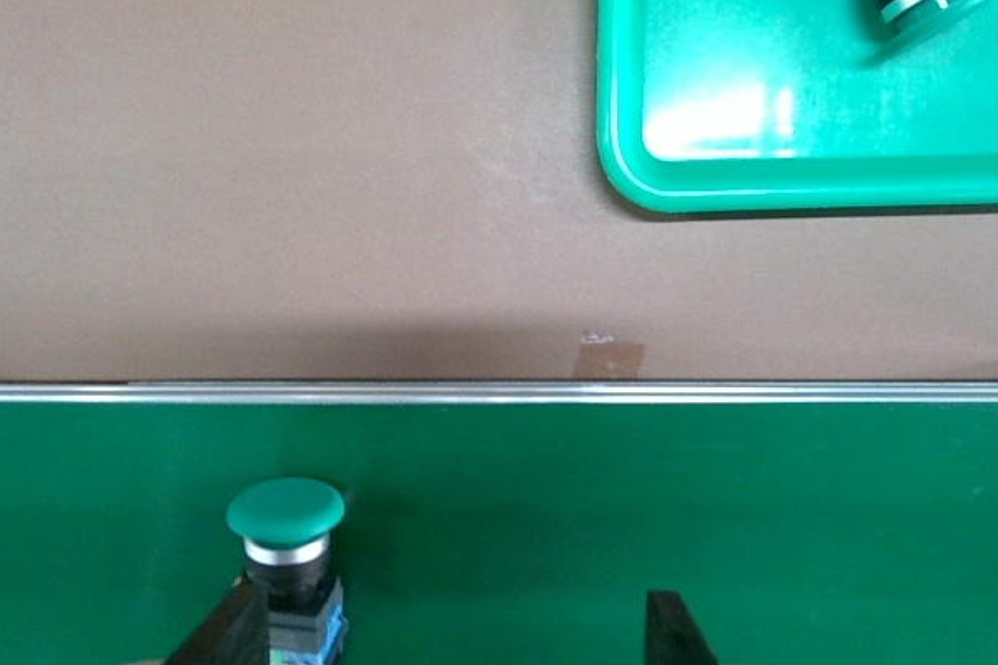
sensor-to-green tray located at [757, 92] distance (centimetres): 26.9
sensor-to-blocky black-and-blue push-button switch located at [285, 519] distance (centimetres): 21.6
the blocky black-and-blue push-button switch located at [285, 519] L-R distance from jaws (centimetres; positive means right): -6.3
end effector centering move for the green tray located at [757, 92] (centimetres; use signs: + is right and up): [11.8, 16.5]
